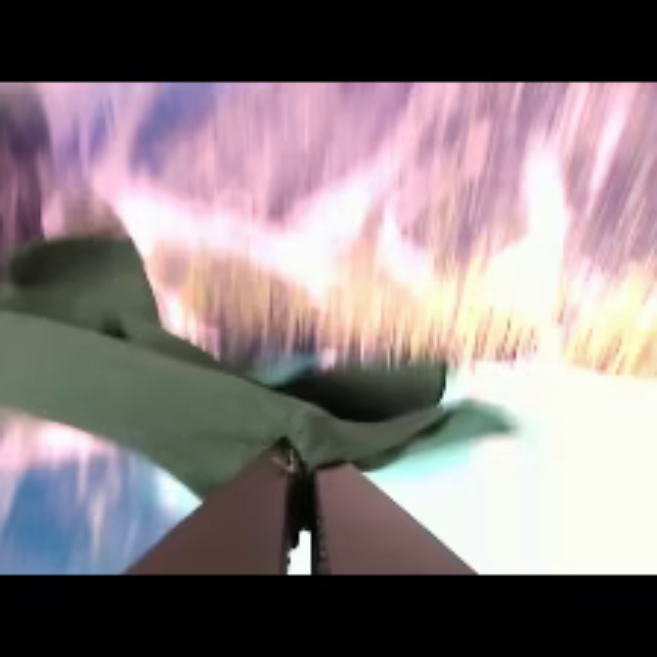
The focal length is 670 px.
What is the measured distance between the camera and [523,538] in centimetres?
51.7

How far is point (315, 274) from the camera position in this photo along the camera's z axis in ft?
2.269

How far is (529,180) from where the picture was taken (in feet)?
1.964

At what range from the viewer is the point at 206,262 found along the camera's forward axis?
0.757m

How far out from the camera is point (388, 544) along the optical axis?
0.107 meters

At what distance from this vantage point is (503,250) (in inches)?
23.65

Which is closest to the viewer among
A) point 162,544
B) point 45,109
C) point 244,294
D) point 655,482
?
point 162,544

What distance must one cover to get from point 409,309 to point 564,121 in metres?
0.210

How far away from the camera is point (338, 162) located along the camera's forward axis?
0.721m

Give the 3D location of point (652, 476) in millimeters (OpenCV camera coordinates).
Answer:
(269, 82, 495)

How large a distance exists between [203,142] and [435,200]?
1.074 ft

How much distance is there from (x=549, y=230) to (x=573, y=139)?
0.272 ft

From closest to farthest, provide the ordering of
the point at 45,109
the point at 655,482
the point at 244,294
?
the point at 655,482 < the point at 244,294 < the point at 45,109

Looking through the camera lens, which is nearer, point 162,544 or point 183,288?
point 162,544

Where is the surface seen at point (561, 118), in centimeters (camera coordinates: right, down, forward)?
(24.4, -21.7, 59.5)

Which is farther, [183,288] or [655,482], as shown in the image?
[183,288]

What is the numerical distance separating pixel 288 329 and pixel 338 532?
22.49 inches

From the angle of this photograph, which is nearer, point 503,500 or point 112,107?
point 503,500

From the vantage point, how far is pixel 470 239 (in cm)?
62.1

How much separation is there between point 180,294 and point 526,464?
16.37 inches

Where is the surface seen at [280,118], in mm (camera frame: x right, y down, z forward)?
(-6, -286, 781)

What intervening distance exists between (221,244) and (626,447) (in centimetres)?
45.7

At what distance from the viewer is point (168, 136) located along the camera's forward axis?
2.831ft
